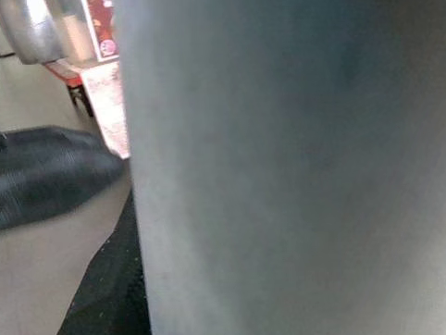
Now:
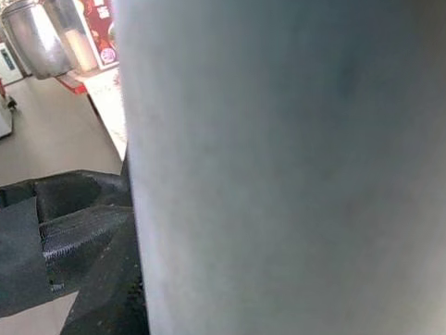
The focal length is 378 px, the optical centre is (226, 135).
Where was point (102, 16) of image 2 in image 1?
[106, 4]
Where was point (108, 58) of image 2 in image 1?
[108, 51]
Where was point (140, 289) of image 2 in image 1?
on the gripper
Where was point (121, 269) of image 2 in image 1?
on the gripper
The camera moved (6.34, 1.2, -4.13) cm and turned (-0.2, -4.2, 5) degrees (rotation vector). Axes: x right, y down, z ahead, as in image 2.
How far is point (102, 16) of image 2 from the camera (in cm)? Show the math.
Match in image 1: (106, 4)
Lens distortion: small
Corrected for the turn = (106, 4) rotated by (0.2, 4.2, -5) degrees = (125, 15)
Parallax in x = 125 - 102 = 23 px
Pixels from centre = 125 - 226 = -101 px
Depth = (focal length * move right - pixels from centre * move ahead) / parallax = (378 * 6.34 - (-101) * (-4.13)) / 23 = (2396.52 - 417.13) / 23 = 1979.39 / 23 = 86.1 cm
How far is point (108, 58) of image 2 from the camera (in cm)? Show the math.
Match in image 1: (108, 51)
Lens distortion: small
Corrected for the turn = (108, 51) rotated by (0.2, 4.2, -5) degrees = (131, 61)
Parallax in x = 131 - 108 = 23 px
Pixels from centre = 131 - 226 = -95 px
Depth = (focal length * move right - pixels from centre * move ahead) / parallax = (378 * 6.34 - (-95) * (-4.13)) / 23 = (2396.52 - 392.35) / 23 = 2004.17 / 23 = 87.1 cm
